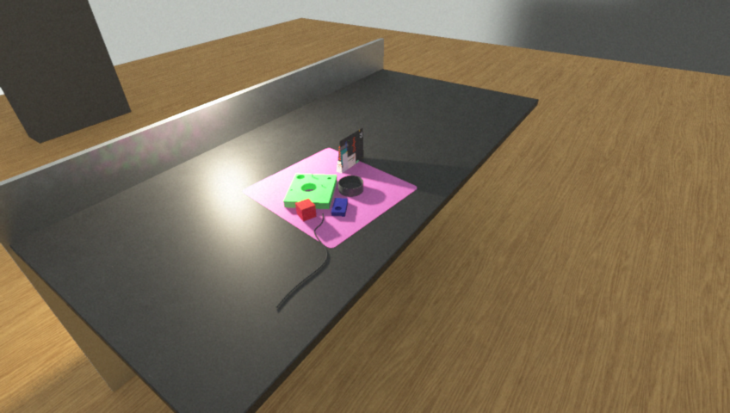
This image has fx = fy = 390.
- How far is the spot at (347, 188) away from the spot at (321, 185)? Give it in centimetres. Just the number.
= 8
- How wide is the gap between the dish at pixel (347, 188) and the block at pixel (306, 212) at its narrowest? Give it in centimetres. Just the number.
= 11
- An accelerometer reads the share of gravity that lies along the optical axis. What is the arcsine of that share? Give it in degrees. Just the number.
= 36
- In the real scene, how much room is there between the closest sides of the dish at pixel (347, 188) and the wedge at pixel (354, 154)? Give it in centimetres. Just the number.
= 6
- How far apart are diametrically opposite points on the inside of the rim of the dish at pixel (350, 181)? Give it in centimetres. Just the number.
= 7
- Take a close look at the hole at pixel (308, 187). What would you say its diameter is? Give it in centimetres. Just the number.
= 5
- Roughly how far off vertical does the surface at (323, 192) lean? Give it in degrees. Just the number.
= 90
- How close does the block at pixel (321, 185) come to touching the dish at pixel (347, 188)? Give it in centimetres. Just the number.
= 1
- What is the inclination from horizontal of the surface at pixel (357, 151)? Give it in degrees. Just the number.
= 90
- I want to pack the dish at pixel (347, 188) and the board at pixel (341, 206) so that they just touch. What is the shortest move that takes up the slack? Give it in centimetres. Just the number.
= 3
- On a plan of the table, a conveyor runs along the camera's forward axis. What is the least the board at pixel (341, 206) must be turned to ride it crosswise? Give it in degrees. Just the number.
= 85
